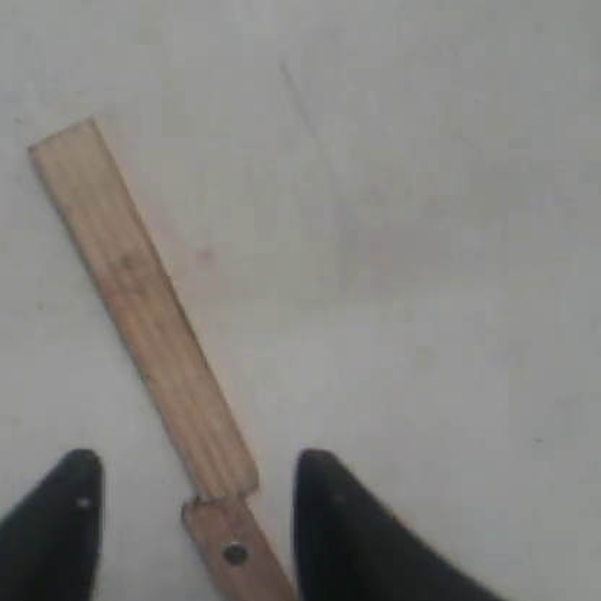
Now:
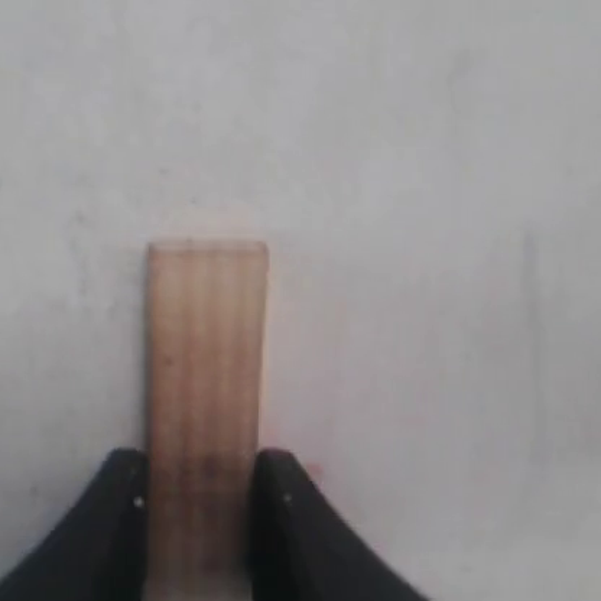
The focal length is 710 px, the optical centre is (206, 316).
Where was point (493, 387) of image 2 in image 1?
[292, 173]
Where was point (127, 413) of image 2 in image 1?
[72, 240]
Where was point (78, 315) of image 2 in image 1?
[27, 183]
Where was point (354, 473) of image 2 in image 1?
[223, 250]
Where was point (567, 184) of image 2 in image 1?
[291, 31]
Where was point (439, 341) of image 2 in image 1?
[248, 150]
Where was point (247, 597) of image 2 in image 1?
on the gripper
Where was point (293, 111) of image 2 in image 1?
[116, 28]
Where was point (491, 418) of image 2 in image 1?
[298, 193]
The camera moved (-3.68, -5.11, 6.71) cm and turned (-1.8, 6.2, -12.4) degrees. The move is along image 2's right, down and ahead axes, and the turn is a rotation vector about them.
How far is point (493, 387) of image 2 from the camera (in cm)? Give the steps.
In image 1: (292, 173)
Lens distortion: small
Corrected for the turn = (292, 173) rotated by (1.8, -6.2, 12.4) degrees = (247, 165)
Parallax in x = 247 − 493 = -246 px
Pixels from centre = 247 − 206 = 41 px
Depth = (focal length × move right − pixels from centre × move ahead) / parallax = (710 × (-3.68) − 41 × 6.71) / (-246) = (-2612.8 − 275.11) / (-246) = -2887.91 / (-246) = 11.7 cm
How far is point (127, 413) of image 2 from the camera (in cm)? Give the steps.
In image 1: (72, 240)
Lens distortion: small
Corrected for the turn = (72, 240) rotated by (1.8, -6.2, 12.4) degrees = (13, 179)
Parallax in y = 179 − 413 = -234 px
Pixels from centre = 179 − 316 = -137 px
Depth = (focal length × move down − pixels from centre × move ahead) / parallax = (710 × (-5.11) − (-137) × 6.71) / (-234) = (-3628.1 − (-919.27)) / (-234) = -2708.83 / (-234) = 11.6 cm
